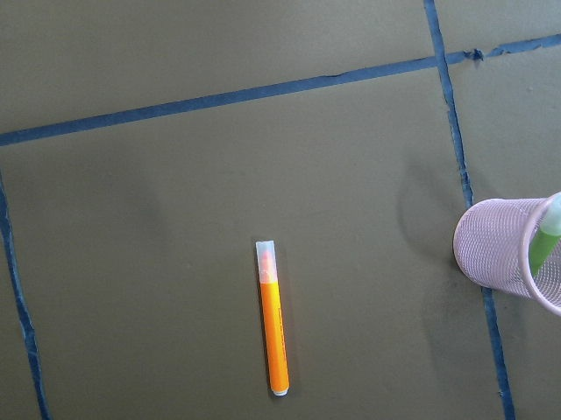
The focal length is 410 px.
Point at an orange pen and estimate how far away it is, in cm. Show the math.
Position in the image: (266, 248)
Edges: (264, 242), (280, 396)
Apparent size = √((280 - 264)² + (396 - 242)²) = 155 px
Real size ≈ 13.3 cm
Depth = focal length × real size / apparent size = 410 × 13.3 / 155 = 35.2 cm
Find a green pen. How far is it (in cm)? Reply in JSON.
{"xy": [548, 235], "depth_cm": 29.7}
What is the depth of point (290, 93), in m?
0.36
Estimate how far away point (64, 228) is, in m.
0.34
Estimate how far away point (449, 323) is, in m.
0.37
